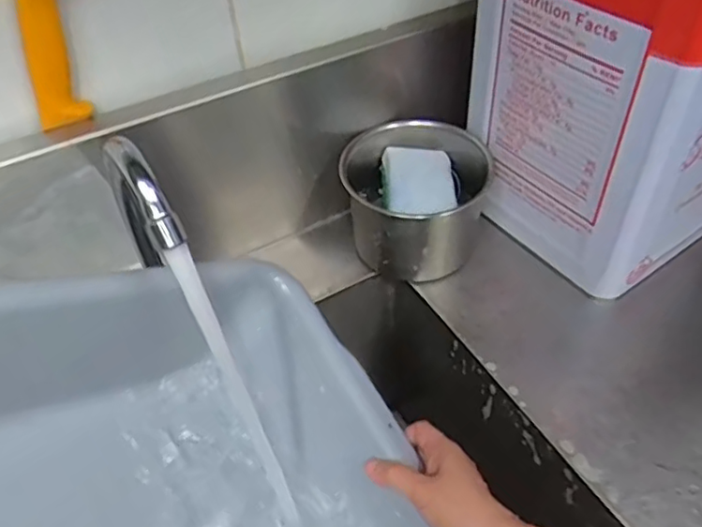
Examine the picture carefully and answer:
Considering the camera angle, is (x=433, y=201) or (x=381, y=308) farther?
(x=381, y=308)

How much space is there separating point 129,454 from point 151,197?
25.0 centimetres

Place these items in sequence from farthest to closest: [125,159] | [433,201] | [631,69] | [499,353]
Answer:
[433,201] → [499,353] → [631,69] → [125,159]

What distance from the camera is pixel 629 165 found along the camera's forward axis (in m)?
0.505

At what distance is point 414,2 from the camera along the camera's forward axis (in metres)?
0.647

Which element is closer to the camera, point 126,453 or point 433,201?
point 126,453

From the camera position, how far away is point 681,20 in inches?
15.44

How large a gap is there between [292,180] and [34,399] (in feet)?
1.290

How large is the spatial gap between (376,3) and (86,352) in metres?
0.429

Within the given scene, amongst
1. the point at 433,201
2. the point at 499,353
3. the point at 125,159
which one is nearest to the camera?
the point at 125,159

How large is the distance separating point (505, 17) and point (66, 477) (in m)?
0.540

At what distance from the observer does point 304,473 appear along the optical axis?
0.521 metres

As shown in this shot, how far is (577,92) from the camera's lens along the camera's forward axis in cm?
51.0

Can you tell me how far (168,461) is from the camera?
51.5cm

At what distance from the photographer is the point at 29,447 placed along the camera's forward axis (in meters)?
0.480

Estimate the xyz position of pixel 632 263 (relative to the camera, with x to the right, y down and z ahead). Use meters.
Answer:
(0.281, 0.000, 0.587)

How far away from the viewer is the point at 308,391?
1.723ft

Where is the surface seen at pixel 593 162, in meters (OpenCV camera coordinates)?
(0.219, -0.091, 0.530)

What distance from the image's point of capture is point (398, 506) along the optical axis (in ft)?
1.530

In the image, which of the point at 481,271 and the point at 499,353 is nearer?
the point at 499,353

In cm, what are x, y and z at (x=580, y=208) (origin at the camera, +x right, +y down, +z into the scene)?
(22.2, -5.3, 57.1)

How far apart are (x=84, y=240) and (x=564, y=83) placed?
0.436 metres

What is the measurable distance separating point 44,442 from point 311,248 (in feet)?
1.151
